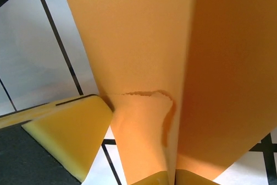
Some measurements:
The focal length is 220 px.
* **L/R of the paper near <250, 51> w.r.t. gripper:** Right.
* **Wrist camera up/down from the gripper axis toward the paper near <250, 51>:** Up.
